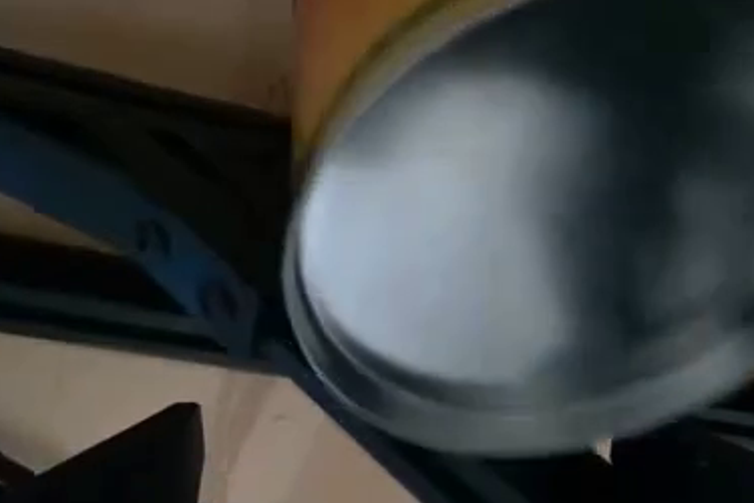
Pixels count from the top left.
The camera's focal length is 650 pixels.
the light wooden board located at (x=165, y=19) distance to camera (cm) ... 16
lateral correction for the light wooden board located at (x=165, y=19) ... left
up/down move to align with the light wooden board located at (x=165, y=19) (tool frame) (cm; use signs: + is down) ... -7
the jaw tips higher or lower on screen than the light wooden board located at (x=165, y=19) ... lower
